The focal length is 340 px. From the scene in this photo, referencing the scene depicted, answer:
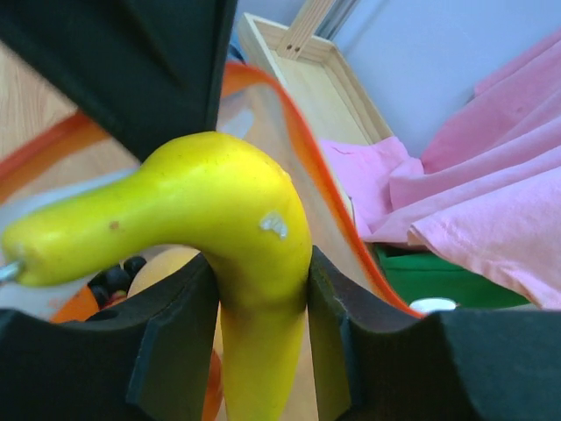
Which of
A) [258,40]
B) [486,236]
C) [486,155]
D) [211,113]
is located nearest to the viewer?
[211,113]

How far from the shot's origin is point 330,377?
0.074m

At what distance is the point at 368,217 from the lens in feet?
1.625

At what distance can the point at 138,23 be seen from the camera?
0.254ft

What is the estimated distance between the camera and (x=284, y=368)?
13.6cm

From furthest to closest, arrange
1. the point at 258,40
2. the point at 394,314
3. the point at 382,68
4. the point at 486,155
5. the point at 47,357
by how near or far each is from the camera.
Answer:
the point at 382,68, the point at 258,40, the point at 486,155, the point at 394,314, the point at 47,357

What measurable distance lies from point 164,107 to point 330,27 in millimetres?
765

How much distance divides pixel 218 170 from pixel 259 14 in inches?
27.37

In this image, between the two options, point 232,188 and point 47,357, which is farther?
point 232,188

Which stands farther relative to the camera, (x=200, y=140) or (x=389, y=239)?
(x=389, y=239)

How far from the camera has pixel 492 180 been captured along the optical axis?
294 mm

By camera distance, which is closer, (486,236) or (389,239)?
(486,236)

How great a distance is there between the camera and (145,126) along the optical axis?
92mm

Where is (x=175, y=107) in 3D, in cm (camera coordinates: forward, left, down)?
(9.4, 2.8, -2.8)

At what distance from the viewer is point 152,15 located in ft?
0.258

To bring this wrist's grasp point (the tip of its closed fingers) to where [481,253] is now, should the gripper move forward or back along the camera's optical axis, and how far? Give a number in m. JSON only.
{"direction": "forward", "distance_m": 0.091}

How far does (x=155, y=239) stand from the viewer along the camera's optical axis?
0.259 ft

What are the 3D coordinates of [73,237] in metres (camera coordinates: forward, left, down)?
(0.068, 0.041, 0.006)

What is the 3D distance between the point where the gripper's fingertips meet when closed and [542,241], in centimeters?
19.5

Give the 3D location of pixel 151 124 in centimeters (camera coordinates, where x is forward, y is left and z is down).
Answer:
(9.3, 3.5, -2.3)

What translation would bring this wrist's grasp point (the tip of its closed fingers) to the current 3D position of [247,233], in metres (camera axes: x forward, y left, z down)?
(-0.058, 0.002, -0.013)

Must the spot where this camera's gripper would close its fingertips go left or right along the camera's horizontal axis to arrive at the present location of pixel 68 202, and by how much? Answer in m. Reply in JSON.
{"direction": "left", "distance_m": 0.037}

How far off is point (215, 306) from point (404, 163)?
21.50 inches

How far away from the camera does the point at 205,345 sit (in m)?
0.105

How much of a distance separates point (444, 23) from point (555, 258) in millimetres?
504

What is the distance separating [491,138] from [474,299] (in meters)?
0.302

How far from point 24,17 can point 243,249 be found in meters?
0.070
